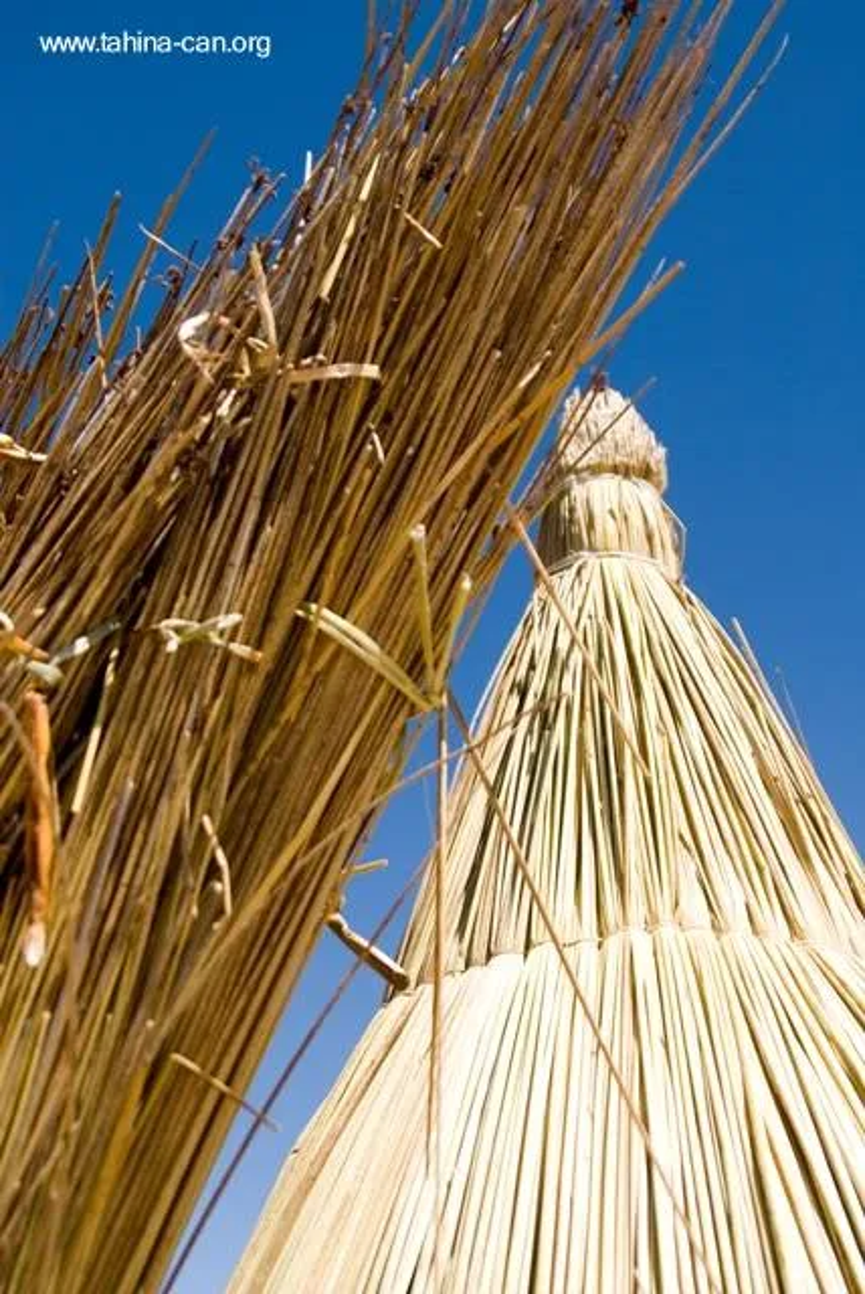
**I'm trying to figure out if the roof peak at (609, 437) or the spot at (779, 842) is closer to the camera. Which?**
The spot at (779, 842)

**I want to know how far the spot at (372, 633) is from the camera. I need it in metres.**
2.179 m

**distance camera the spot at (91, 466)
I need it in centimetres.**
220.8 cm

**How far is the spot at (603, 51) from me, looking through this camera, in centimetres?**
226.3 cm

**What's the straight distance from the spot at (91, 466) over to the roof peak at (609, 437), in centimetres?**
202.7 cm

